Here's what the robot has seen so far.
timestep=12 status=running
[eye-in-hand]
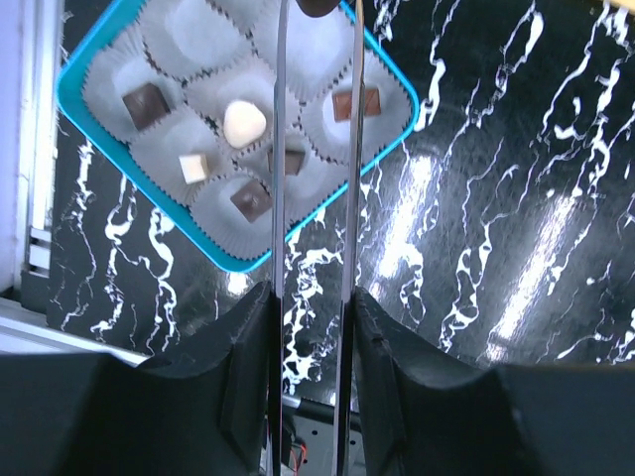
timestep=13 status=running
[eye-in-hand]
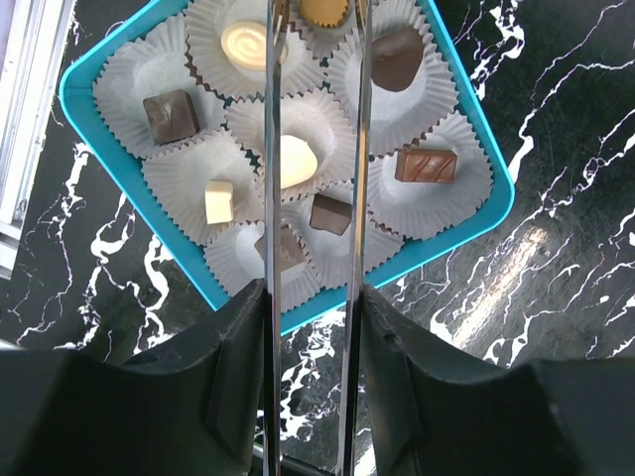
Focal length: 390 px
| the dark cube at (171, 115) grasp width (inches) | 1.1 |
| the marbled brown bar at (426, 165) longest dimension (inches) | 1.4 |
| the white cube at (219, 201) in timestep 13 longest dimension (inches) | 1.1 |
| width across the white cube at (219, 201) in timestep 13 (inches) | 0.6 |
